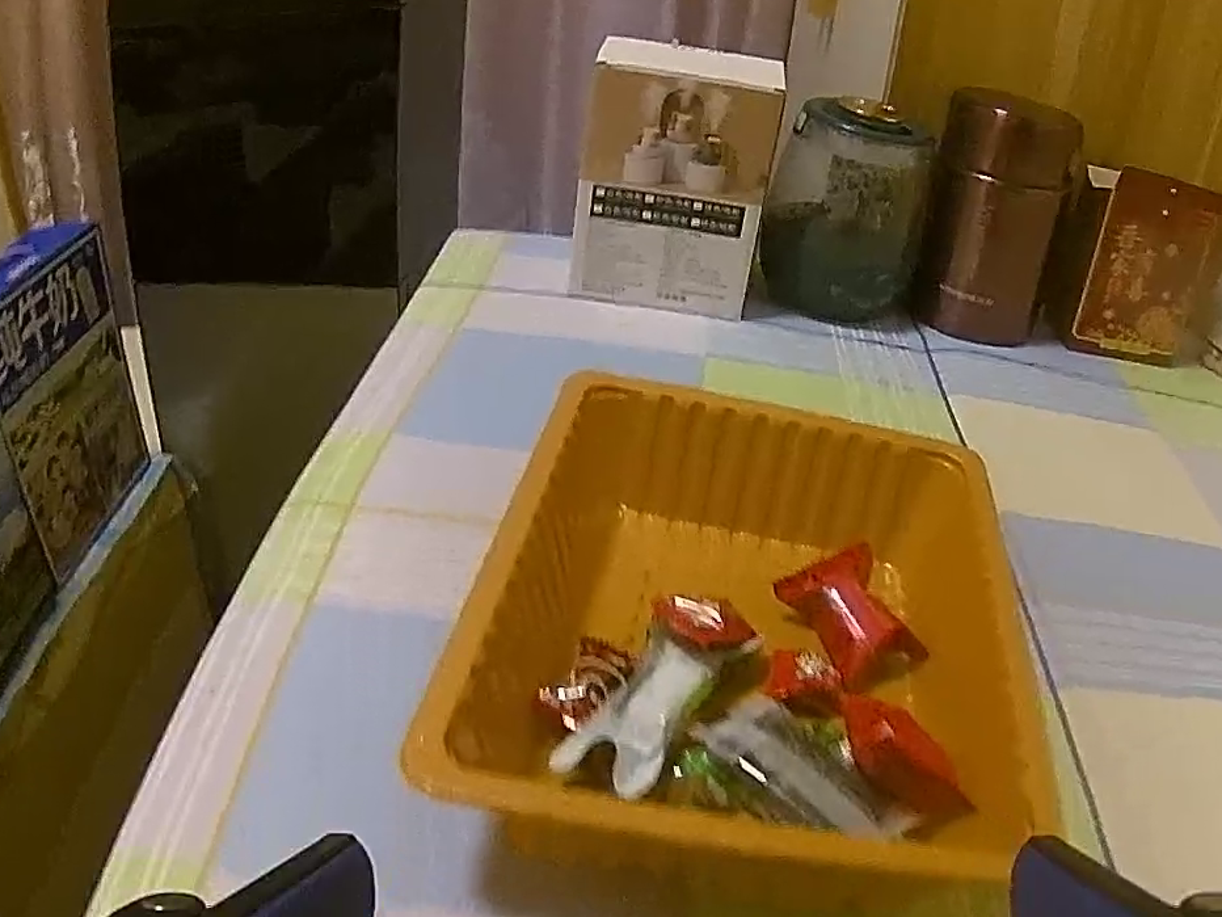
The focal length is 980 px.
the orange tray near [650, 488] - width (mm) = 213
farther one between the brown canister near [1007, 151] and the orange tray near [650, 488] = brown canister
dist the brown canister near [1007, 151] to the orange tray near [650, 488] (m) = 0.42
